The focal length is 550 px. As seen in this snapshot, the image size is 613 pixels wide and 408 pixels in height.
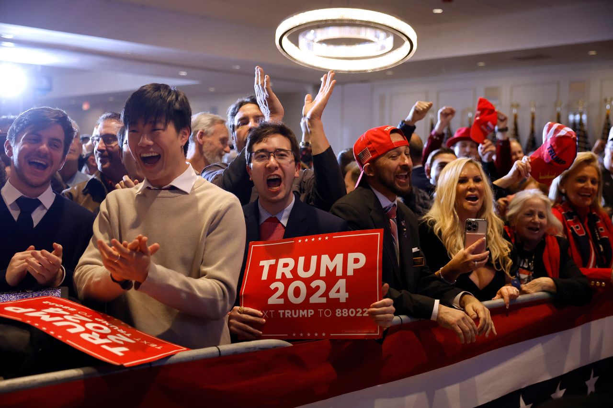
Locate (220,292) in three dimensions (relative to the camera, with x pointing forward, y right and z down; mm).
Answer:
(1529, -239, 245)

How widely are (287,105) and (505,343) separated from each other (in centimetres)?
1143

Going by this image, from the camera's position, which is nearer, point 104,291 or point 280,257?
point 104,291

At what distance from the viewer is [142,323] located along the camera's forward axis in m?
1.60

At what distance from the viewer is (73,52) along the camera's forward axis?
939 cm

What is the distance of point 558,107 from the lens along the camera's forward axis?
988 centimetres

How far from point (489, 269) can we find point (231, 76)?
933cm

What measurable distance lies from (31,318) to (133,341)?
27 cm

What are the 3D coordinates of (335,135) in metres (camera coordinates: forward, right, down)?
(12.47, 0.65, -1.55)

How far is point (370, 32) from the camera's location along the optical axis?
5.17 metres

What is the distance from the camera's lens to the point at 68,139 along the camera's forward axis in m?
2.22

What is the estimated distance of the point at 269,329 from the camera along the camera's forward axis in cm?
185

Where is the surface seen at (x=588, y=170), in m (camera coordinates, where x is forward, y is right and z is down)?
(3.64, 1.85, -0.22)

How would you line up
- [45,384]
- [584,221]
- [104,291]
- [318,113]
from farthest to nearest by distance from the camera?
[584,221] → [318,113] → [104,291] → [45,384]

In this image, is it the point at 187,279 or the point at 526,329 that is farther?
the point at 526,329

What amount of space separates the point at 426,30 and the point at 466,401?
27.5ft

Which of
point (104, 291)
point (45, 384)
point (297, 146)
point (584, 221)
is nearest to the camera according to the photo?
point (45, 384)

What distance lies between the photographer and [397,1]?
7.97 meters

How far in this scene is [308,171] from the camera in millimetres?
3312

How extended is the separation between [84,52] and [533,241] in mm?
8481

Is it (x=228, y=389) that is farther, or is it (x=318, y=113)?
(x=318, y=113)

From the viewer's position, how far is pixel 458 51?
930cm

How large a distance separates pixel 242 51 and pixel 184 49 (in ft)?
3.46
